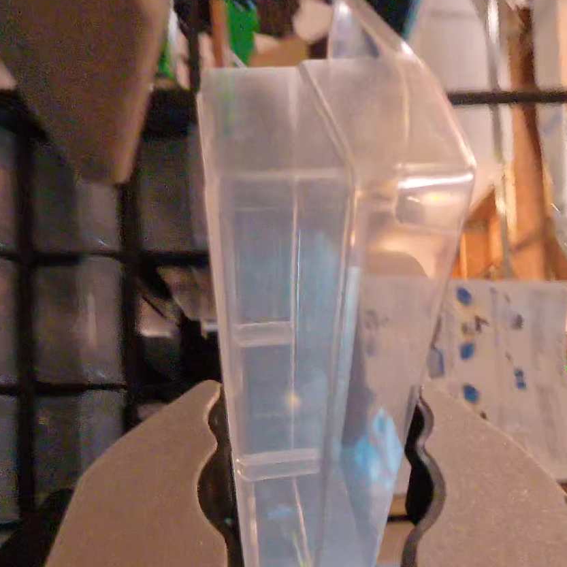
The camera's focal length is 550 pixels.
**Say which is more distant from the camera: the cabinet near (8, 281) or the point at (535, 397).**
point at (535, 397)

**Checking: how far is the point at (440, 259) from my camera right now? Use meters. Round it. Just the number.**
0.09

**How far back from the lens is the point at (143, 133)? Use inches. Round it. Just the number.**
11

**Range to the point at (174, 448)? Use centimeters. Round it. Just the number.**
10

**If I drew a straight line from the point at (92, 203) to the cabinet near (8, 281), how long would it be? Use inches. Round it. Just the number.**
2

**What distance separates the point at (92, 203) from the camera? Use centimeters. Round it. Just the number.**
27

